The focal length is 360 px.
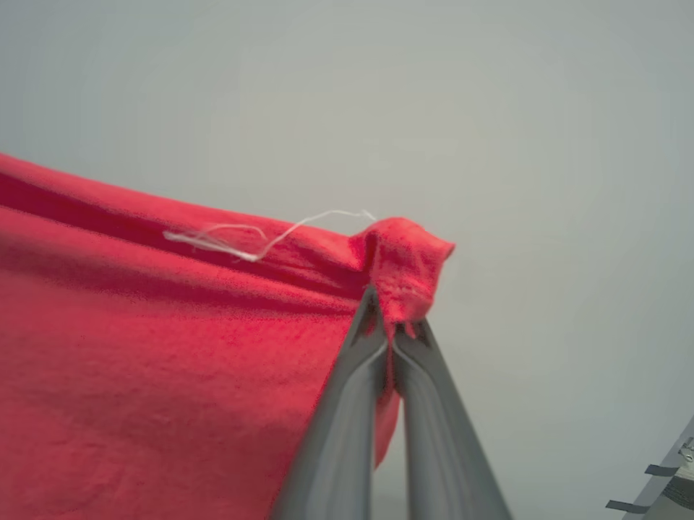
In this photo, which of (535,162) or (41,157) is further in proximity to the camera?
(41,157)

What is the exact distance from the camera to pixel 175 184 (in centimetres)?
44.6

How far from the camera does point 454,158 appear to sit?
1.156 feet

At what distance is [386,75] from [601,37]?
20.7 cm

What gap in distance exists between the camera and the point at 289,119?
1.247ft

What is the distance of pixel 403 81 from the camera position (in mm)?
338

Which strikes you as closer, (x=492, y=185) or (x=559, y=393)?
(x=492, y=185)

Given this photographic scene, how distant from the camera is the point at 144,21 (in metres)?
0.37

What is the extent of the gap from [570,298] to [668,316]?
109 mm

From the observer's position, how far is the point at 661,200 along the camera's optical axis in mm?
316

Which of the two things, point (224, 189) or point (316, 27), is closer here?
point (316, 27)

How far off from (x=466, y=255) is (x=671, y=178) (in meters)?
0.21

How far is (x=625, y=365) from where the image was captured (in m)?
0.39

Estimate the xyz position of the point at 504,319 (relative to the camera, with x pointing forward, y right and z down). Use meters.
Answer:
(0.408, 0.189, 0.072)

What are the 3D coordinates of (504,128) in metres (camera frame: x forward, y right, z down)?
(0.329, 0.152, -0.128)

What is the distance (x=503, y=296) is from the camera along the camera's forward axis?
1.303 ft

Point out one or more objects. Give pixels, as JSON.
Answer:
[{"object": "garment", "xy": [96, 339]}]

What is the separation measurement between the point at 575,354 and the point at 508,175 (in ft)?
0.78
